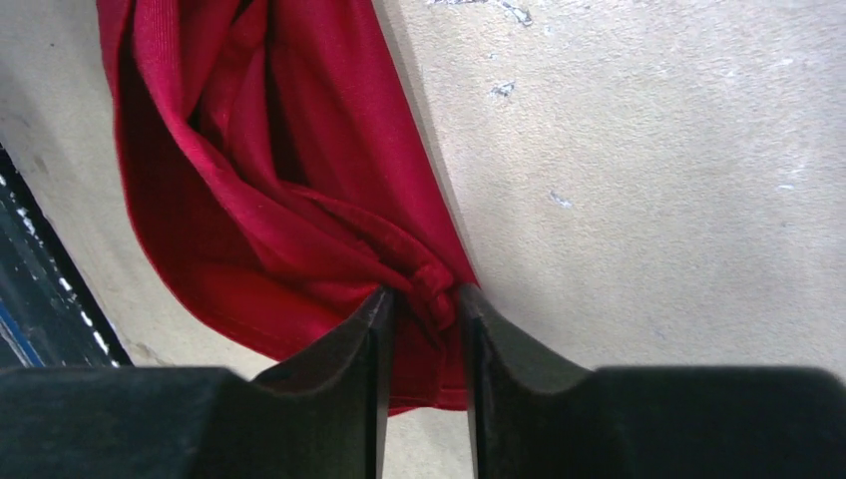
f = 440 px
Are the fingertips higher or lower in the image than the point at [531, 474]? higher
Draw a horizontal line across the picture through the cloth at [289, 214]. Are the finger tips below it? yes
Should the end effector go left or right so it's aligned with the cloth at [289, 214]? left
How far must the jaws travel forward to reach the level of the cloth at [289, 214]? 18mm
